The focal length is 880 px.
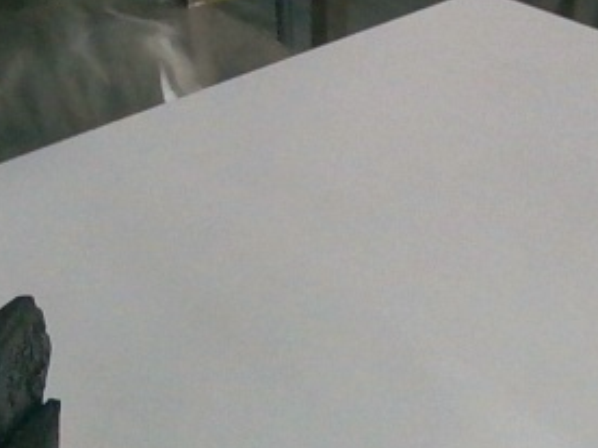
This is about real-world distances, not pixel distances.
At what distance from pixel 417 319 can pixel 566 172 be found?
0.195 meters

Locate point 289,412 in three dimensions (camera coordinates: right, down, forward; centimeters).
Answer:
(-0.5, 9.1, 44.0)

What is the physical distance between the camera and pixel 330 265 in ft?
1.756

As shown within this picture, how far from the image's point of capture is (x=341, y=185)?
608mm

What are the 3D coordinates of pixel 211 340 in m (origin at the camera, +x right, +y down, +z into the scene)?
(-0.047, 0.062, 0.483)

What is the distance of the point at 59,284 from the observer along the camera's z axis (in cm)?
52.6

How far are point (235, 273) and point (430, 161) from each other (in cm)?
18.1

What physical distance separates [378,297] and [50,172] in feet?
0.857

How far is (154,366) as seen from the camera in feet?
1.540

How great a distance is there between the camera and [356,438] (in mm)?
425

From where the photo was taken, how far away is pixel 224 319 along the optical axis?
49.8cm

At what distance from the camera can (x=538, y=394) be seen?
44.3 cm

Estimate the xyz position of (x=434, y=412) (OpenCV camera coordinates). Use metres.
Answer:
(0.066, 0.091, 0.436)

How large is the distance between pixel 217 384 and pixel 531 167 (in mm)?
289

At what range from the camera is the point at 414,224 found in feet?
1.861

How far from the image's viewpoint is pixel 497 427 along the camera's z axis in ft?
1.401
